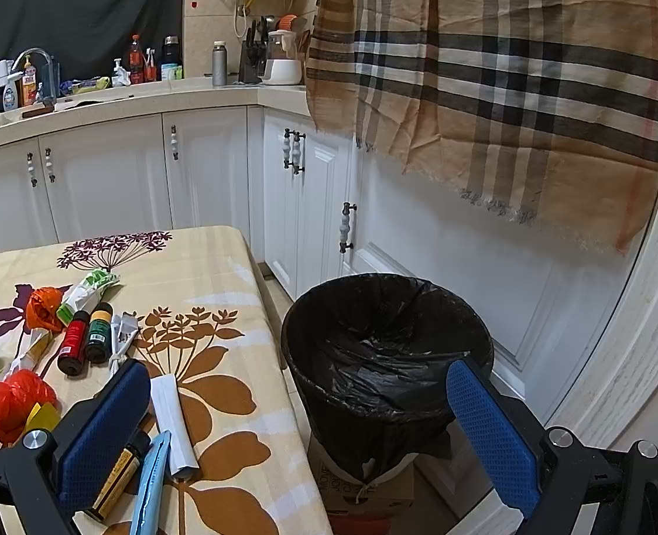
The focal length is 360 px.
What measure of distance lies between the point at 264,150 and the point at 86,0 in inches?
47.85

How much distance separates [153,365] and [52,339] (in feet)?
0.405

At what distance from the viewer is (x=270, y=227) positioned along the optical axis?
1.327 metres

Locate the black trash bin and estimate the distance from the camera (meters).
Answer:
(385, 369), 0.518 meters

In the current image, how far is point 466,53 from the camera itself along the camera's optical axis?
360mm

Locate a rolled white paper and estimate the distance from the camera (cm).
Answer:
[175,428], 20.9 cm

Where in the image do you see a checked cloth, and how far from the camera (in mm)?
(503, 47), 313 mm

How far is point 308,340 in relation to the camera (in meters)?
0.489

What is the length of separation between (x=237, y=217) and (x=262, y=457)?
3.934 feet

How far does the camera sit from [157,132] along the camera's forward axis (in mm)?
1026

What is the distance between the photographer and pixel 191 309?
336 millimetres

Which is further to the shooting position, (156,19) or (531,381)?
(156,19)

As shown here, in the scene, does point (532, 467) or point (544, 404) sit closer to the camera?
point (532, 467)

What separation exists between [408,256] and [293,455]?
1.597 ft

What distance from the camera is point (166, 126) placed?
103.3cm

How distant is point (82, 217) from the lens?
3.347 feet

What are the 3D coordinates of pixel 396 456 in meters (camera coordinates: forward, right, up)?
(0.396, 0.086, -0.231)

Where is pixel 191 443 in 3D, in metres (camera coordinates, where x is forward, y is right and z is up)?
(0.211, -0.091, -0.120)

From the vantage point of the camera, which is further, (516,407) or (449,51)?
(449,51)

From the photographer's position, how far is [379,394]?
1.585 feet
